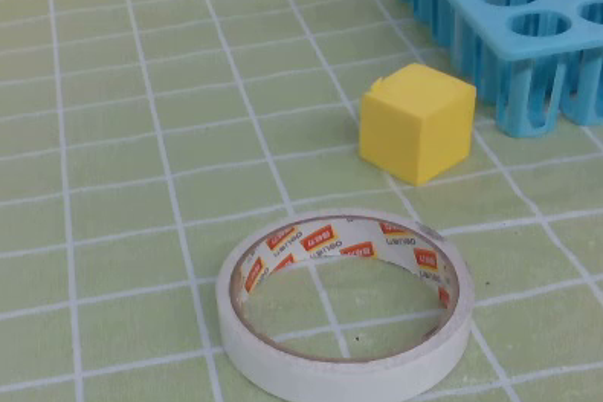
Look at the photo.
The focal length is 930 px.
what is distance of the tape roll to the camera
12.3 inches
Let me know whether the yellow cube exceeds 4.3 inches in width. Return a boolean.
False
